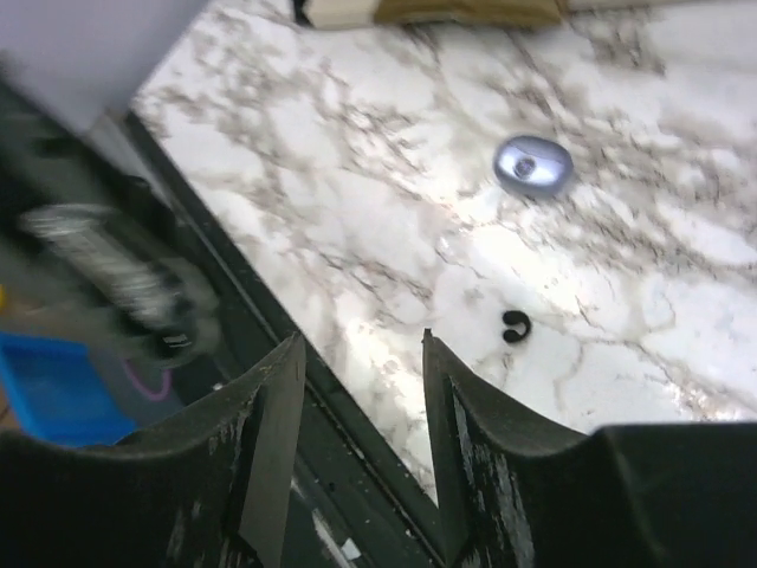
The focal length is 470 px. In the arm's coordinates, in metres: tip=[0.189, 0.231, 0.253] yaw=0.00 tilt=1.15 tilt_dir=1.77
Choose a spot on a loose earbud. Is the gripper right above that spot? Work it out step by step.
Loose earbud: pixel (512, 328)
Going straight down, the gripper lands at: (502, 377)
Error right in the picture ≈ 0.011 m
Error up in the picture ≈ 0.039 m
Picture right, in the arm's axes = (cos(yaw), sin(yaw)) = (cos(0.00), sin(0.00)) = (1.000, 0.000)
Picture up, in the arm's axes = (-sin(yaw), cos(yaw)) = (0.000, 1.000)
Move = error right × picture right + error up × picture up = 0.011 × (1.000, 0.000) + 0.039 × (0.000, 1.000) = (0.011, 0.039) m
Target = tip + move = (0.189, 0.231) + (0.011, 0.039) = (0.200, 0.270) m
Distance to move = √(0.011² + 0.039²) = 0.041 m
Lined up (within 0.02 m)? 0.041 ≥ 0.02, so no
